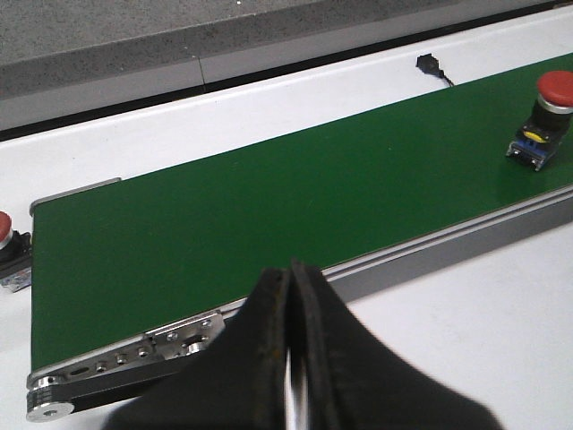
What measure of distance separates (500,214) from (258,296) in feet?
1.04

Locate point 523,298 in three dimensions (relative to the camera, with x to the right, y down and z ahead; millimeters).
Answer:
(201, 88, 378)

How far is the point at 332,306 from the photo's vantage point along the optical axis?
86 millimetres

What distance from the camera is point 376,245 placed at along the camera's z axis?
33.9 centimetres

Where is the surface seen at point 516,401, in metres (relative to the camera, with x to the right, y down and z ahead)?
(0.170, 0.153, 0.328)

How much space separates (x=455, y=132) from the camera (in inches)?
16.20

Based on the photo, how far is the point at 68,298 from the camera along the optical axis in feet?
1.05

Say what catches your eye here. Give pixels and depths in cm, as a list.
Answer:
- white counter (466, 331): 36.3 cm

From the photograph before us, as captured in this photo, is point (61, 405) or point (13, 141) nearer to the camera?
point (61, 405)

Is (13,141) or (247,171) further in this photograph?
(13,141)

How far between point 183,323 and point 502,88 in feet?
1.24

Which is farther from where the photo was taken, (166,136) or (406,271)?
(166,136)

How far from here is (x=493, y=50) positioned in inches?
23.88

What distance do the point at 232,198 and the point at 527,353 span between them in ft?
0.88

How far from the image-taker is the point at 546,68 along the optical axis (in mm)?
465

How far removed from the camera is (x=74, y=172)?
1.621 feet

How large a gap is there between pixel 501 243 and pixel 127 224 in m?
0.33

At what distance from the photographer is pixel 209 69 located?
1.829ft
